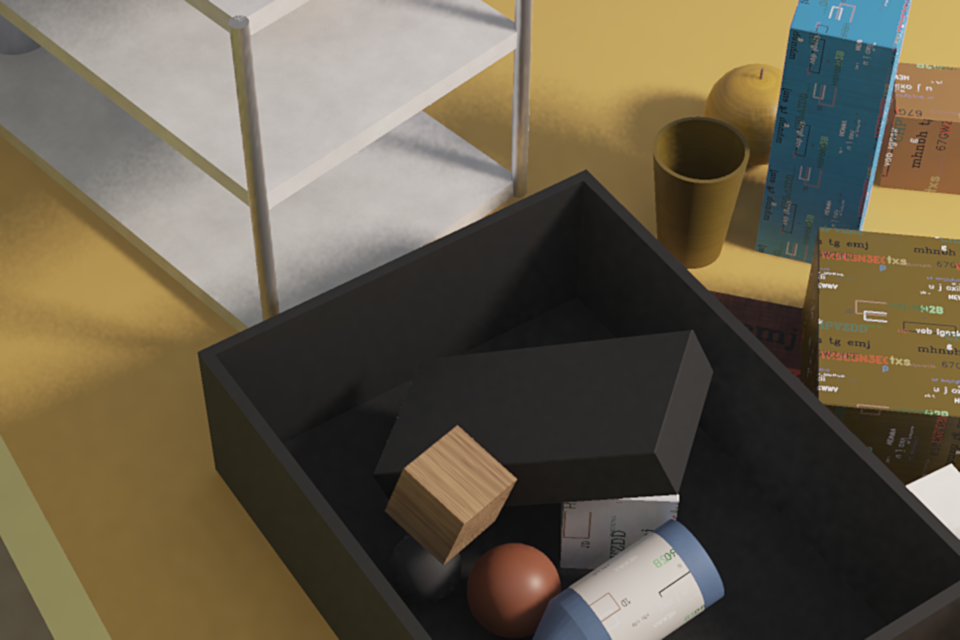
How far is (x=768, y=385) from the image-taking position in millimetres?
1252

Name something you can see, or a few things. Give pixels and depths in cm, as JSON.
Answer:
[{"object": "cup", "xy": [693, 202], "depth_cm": 140.0}, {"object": "box", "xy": [829, 120], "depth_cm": 136.1}]

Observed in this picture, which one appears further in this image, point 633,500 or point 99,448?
point 99,448

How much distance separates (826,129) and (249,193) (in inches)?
15.78

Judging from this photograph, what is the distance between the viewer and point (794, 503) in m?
1.288

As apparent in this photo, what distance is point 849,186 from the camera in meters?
1.398

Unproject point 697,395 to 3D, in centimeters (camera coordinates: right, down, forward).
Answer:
(13.4, 4.6, 122.2)

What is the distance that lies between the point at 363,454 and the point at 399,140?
0.298 metres

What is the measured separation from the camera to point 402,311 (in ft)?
4.356

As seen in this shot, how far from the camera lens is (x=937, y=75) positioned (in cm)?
149.4

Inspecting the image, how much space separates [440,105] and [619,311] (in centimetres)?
28.4

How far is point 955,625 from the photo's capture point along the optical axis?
1153 mm

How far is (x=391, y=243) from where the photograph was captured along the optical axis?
145.7cm

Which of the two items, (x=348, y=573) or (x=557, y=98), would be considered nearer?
(x=348, y=573)

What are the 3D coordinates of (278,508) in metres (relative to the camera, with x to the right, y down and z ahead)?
(-0.125, 0.117, 1.237)

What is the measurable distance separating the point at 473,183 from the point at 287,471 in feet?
1.268

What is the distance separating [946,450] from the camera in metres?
1.274

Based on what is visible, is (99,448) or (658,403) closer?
(658,403)
